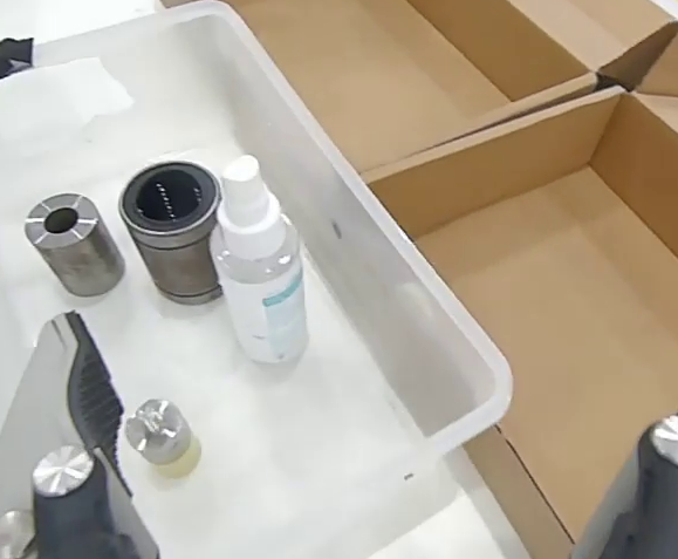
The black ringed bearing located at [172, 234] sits 0.289 meters from the camera.
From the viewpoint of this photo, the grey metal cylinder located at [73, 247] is 0.312 meters away.
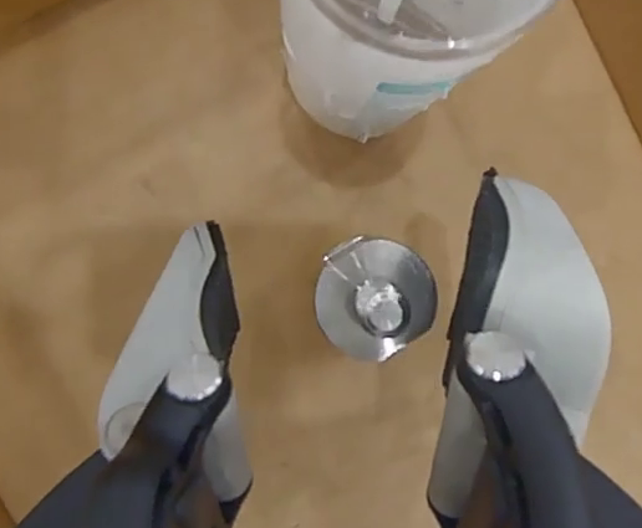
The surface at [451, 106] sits 0.161 meters from the camera.
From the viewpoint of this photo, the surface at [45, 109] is 0.159 meters away.
